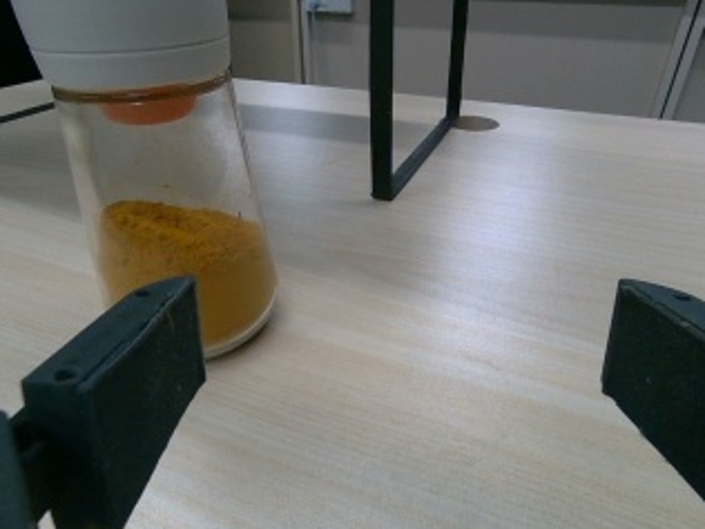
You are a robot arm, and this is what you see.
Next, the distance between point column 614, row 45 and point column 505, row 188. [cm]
114.3 cm.
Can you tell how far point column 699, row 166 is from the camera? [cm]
43.0 cm.
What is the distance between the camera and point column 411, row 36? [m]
1.452 m.
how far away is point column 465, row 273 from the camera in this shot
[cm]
28.1 cm.
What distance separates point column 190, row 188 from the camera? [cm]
17.9 cm.
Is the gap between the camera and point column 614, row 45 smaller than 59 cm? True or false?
False.
